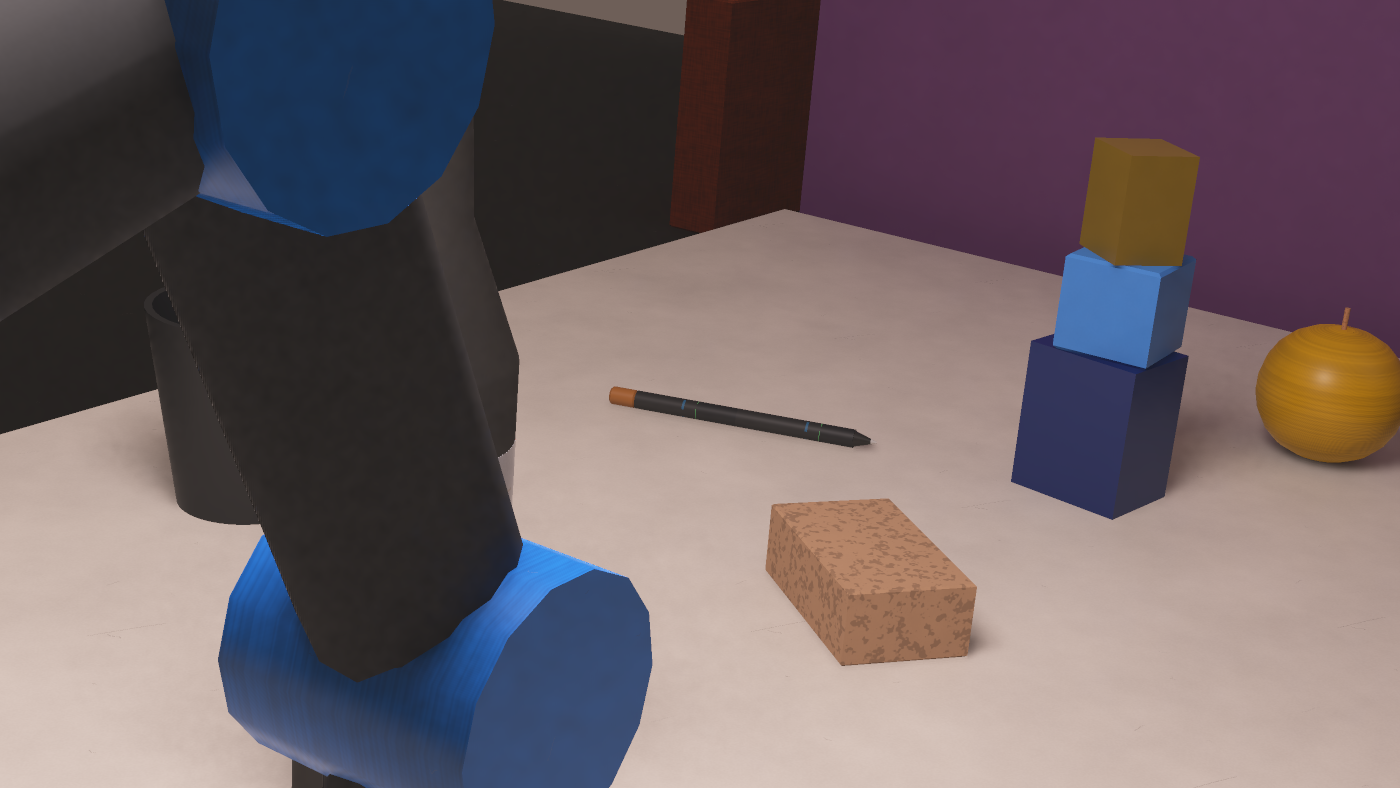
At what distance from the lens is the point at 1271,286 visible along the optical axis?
1.165 m

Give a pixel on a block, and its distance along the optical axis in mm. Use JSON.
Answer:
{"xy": [1139, 201], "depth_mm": 800}

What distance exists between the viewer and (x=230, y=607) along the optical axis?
1.298 ft

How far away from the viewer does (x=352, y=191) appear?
0.300 metres

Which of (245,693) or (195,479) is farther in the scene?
(195,479)

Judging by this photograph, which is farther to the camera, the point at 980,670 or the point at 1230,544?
the point at 1230,544

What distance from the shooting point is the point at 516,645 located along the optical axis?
36.8 cm

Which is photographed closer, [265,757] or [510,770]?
[510,770]

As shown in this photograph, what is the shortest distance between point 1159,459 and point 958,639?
0.196 m

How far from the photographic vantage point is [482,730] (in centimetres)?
36.6

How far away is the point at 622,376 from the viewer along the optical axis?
0.956 m

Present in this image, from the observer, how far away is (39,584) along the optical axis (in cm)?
69.3

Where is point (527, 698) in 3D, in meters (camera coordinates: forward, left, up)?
(0.376, 0.033, -0.058)

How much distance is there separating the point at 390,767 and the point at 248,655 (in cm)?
4.0

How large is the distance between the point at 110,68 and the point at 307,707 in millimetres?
161

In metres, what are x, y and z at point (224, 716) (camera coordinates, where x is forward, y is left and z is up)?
(0.617, 0.150, -0.101)

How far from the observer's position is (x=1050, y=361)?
838 millimetres

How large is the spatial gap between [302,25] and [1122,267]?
575 millimetres
